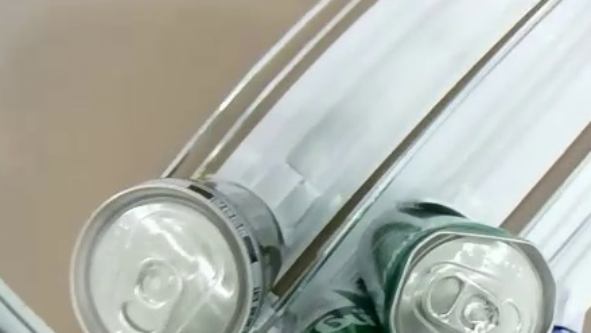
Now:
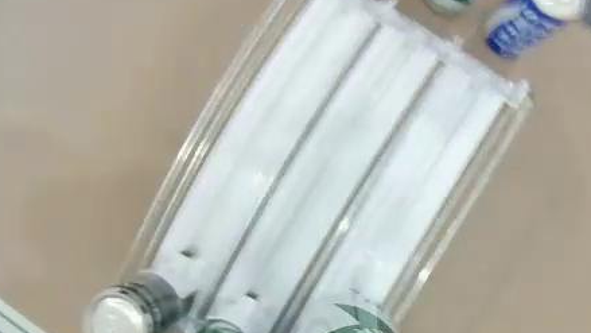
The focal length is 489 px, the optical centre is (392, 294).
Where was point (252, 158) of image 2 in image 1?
[435, 38]
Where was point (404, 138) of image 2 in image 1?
out of view
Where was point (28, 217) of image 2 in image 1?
[6, 68]
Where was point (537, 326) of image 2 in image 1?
out of view
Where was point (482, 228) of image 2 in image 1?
out of view
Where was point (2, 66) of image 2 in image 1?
out of view
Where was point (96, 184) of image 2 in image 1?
[137, 24]
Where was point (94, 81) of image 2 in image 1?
out of view
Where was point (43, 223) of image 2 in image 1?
[27, 79]
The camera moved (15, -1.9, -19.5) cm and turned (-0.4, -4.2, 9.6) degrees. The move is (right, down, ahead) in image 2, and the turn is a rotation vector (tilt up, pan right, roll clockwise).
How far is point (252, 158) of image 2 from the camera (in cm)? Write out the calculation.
Same point in image 1: (435, 38)
Lens distortion: too large to triangulate
Estimated depth: about 43.8 cm
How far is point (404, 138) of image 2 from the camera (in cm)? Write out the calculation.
Same point in image 1: out of view, so can't triangulate
Estimated depth: about 45.1 cm
